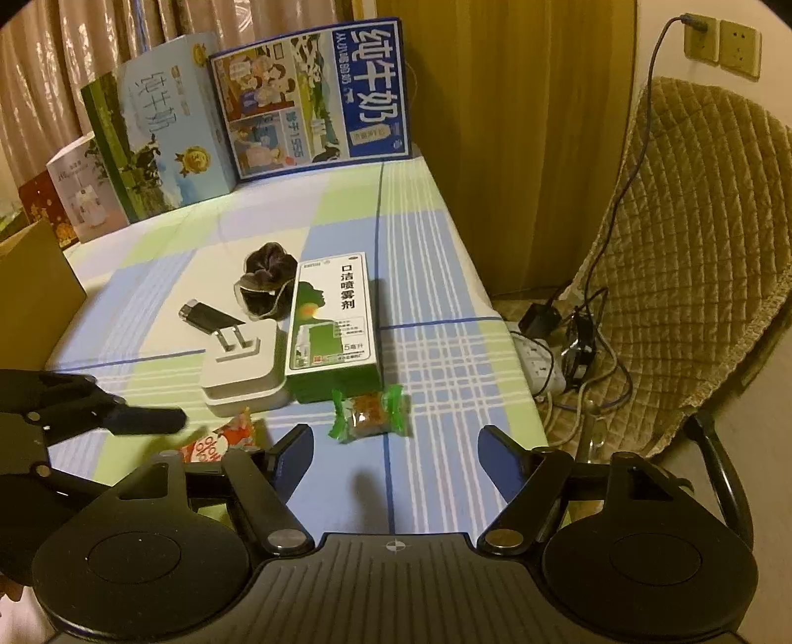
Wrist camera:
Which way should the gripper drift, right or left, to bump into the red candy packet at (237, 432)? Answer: left
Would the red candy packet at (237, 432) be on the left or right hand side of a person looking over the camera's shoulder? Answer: left
